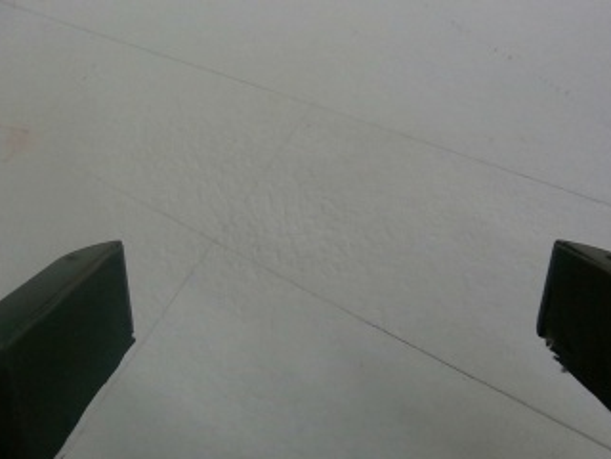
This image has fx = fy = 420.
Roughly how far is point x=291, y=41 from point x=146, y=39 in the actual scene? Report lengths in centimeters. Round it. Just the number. 10
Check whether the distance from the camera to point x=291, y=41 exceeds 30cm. no
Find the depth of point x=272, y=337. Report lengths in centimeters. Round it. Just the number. 17
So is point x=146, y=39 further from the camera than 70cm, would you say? no
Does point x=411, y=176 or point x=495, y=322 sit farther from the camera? point x=411, y=176
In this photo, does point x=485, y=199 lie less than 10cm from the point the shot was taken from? no
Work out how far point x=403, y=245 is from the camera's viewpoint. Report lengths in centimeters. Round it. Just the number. 18
